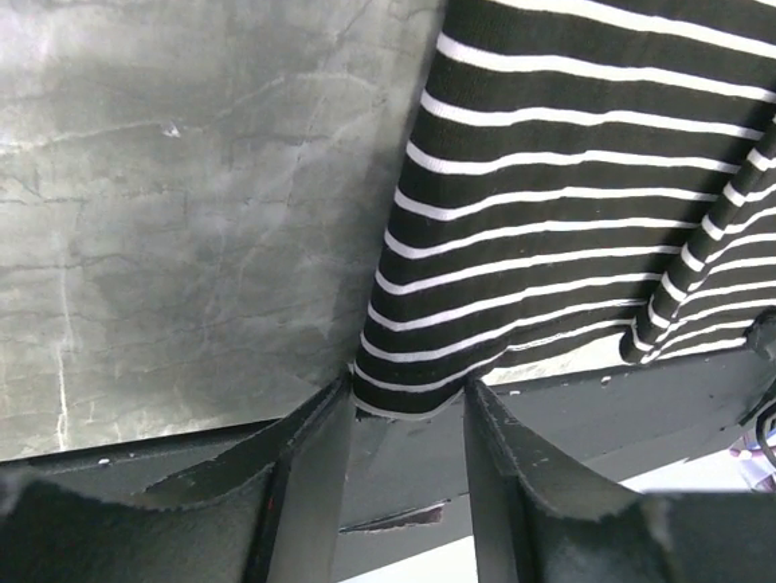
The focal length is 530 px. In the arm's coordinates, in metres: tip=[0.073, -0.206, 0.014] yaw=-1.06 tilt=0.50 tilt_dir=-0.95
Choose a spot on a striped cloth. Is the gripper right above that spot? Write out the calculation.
Striped cloth: pixel (631, 167)
Going straight down, the gripper lands at: (406, 386)
Gap right in the image: about 0.063 m
Gap up in the image: about 0.053 m
Image right, in the arm's axes = (cos(yaw), sin(yaw)) = (cos(-1.06), sin(-1.06)) = (0.489, -0.872)
Image up, in the arm's axes = (-sin(yaw), cos(yaw)) = (0.872, 0.489)
Move = gap right * image right + gap up * image up = 0.063 * (0.489, -0.872) + 0.053 * (0.872, 0.489) = (0.077, -0.029) m
Target = tip + move = (0.073, -0.206) + (0.077, -0.029) = (0.150, -0.235) m
Length of the move = sqrt(0.077^2 + (-0.029)^2) = 0.082 m
Lined up (within 0.02 m)? 0.082 >= 0.02, so no
